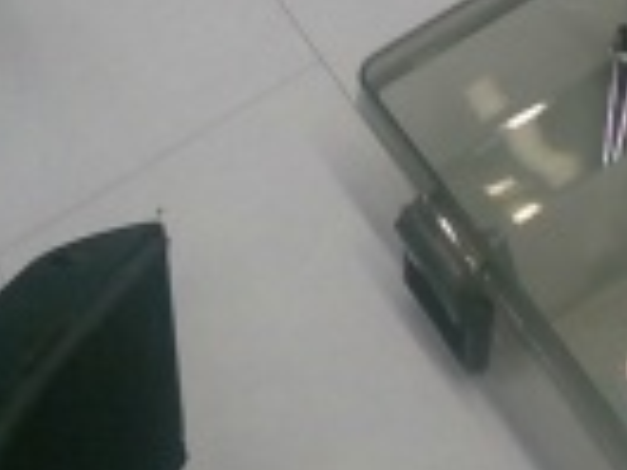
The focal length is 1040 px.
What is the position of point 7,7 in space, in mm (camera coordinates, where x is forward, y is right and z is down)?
(306, -84, -64)

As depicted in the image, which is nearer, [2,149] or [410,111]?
[410,111]

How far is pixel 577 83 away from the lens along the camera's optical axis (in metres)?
0.233

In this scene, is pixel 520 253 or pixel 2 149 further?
pixel 2 149

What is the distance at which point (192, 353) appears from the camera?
0.232m

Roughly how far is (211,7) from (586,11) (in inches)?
4.27

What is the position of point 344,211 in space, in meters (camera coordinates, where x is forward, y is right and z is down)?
(0.238, 0.008, -0.005)

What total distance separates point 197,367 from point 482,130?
0.268 feet

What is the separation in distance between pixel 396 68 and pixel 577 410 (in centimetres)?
7.4

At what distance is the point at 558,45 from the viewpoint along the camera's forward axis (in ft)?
0.719

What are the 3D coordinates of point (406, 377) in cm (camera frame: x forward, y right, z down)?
(21.3, 2.0, 2.9)

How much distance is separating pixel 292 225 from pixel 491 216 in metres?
0.046

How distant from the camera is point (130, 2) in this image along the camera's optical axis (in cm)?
29.3

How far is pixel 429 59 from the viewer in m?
0.204

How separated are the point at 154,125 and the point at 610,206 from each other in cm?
12.8

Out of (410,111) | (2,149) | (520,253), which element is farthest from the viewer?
(2,149)

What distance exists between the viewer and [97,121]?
10.81 inches

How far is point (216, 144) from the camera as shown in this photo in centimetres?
25.9

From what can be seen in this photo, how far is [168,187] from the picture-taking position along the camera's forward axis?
0.841 feet

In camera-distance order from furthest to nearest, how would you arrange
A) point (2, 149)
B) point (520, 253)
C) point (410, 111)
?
point (2, 149) → point (410, 111) → point (520, 253)

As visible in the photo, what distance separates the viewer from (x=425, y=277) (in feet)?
0.651

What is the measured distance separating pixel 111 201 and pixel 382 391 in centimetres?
8.8
